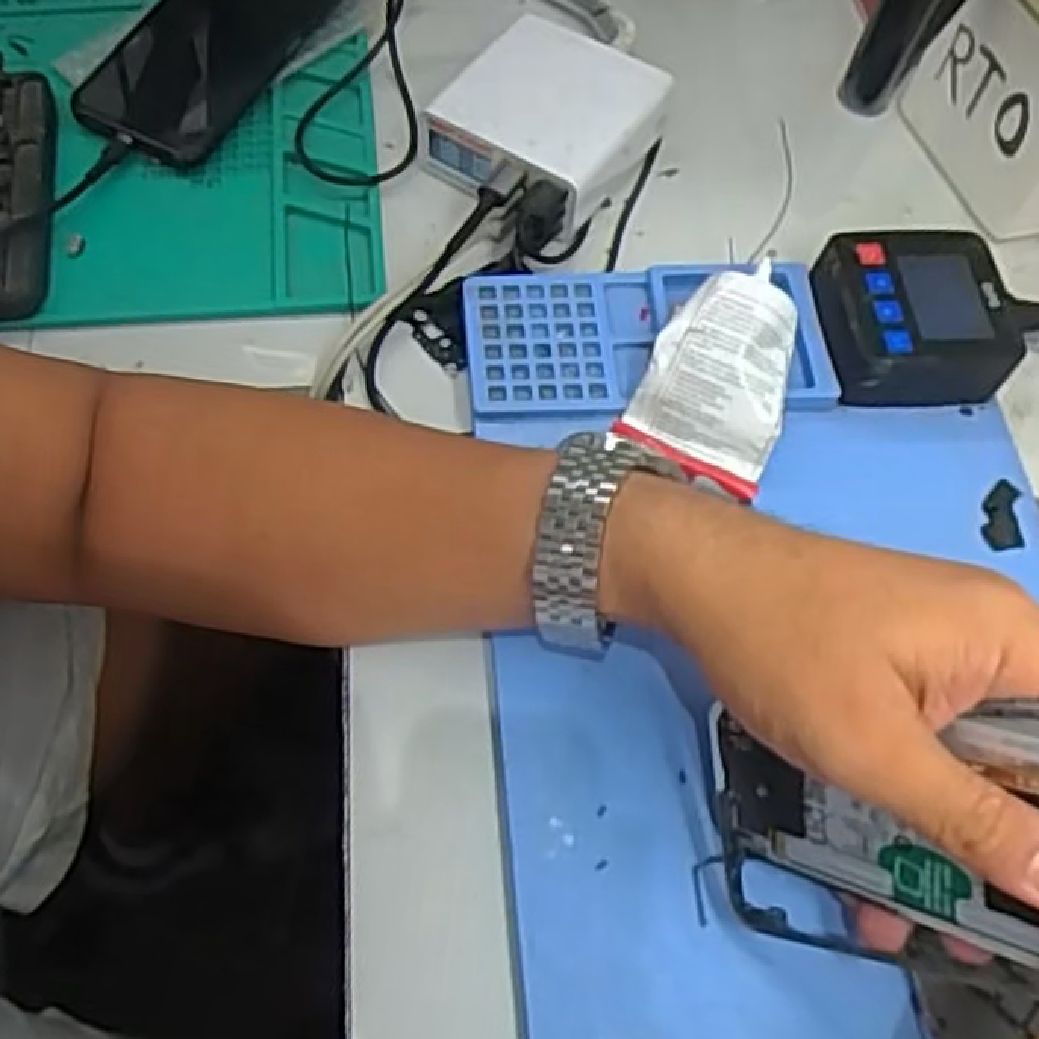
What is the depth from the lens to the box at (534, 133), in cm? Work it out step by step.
Opposite edges: (454, 79), (640, 166)
Real size across the line of sight ≈ 9.9 cm
Apparent size = √((640 - 454)² + (166 - 79)²) = 205 px
Focal length ≈ 1100 px
Distance from the camera = focal length · real size / apparent size = 1100 · 9.9 / 205 = 53.1 cm
